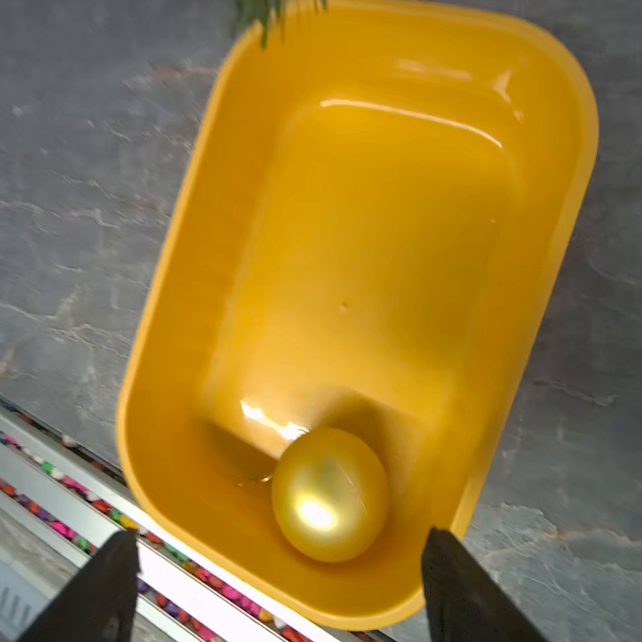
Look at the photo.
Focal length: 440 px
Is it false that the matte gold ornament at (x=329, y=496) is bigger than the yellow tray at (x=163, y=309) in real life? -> yes
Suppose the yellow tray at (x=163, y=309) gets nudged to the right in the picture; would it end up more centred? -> yes
